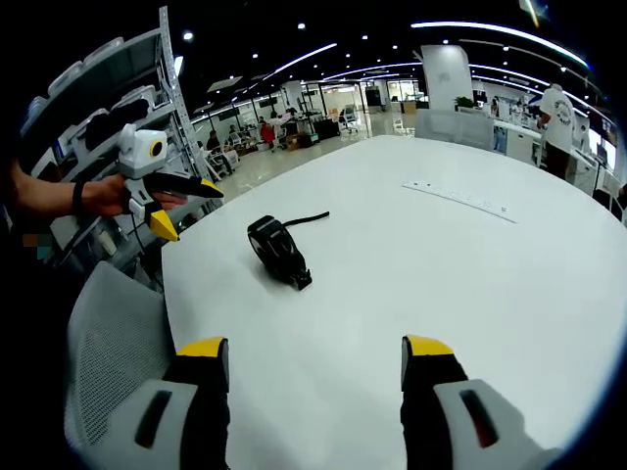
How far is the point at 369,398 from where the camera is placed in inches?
6.04

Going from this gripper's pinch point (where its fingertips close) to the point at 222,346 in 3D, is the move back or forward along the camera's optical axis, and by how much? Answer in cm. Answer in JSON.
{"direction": "back", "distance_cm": 3.7}

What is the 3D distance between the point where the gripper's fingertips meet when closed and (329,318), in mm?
118

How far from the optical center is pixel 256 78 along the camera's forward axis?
4.31 meters

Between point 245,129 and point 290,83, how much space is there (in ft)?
6.31

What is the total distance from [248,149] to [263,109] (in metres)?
1.41

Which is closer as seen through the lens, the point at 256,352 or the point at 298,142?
the point at 256,352

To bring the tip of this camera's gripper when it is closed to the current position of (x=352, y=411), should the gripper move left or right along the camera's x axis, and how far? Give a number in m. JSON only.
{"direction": "right", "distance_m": 0.029}

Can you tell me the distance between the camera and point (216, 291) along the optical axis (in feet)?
1.04

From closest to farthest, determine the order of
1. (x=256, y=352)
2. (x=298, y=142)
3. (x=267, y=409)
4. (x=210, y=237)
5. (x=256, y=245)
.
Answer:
(x=267, y=409)
(x=256, y=352)
(x=256, y=245)
(x=210, y=237)
(x=298, y=142)

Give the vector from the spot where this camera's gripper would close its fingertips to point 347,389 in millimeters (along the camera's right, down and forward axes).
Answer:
(25, 84, 41)

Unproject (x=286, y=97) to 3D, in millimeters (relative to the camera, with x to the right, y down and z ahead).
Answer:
(-913, -4223, 4968)

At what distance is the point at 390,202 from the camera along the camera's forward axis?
420 millimetres

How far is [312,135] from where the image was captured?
14.493ft

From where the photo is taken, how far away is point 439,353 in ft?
0.24

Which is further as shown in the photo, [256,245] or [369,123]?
[369,123]

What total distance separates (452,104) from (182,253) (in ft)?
19.11

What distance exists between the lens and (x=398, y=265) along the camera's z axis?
0.28 meters

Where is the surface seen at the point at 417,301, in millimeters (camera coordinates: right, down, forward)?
(123, 74, 227)

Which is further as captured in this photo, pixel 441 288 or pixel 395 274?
pixel 395 274

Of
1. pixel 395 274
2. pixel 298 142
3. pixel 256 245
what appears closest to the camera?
pixel 395 274

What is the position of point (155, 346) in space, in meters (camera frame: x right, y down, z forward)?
(-0.266, 0.171, 0.228)

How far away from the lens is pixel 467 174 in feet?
1.53

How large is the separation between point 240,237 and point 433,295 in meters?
0.39

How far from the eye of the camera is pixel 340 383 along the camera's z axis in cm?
17.2

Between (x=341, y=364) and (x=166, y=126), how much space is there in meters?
1.70

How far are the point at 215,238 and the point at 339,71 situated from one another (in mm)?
6583
